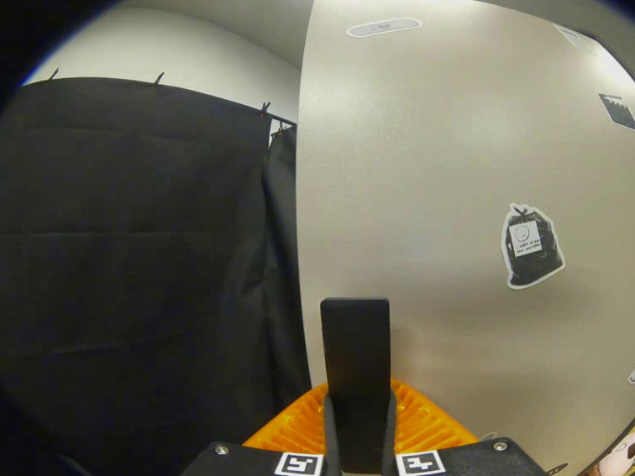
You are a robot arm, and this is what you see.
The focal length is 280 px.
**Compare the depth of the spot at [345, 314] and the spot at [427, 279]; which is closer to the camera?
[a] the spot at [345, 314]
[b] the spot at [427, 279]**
a

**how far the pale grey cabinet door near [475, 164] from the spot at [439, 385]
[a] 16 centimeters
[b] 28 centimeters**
a

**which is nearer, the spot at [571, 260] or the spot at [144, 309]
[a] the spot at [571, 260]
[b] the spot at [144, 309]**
a

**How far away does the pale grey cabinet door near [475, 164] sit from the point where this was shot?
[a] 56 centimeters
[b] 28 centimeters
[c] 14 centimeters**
c

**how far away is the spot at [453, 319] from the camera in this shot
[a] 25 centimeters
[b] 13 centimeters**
b

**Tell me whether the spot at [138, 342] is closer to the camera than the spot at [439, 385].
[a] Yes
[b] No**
b

